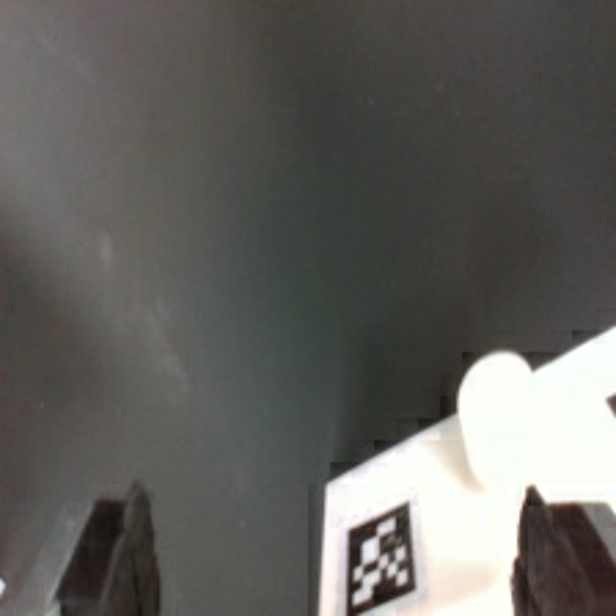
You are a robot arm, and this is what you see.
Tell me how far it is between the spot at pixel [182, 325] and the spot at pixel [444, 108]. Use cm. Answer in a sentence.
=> The actual distance between the spot at pixel [182, 325] and the spot at pixel [444, 108] is close to 8.9 cm.
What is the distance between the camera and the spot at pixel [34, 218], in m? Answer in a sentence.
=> The spot at pixel [34, 218] sits 0.138 m from the camera.
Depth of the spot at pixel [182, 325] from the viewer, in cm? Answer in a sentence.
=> Relative to the camera, the spot at pixel [182, 325] sits at a depth of 14.2 cm.
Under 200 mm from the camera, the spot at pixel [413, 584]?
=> yes
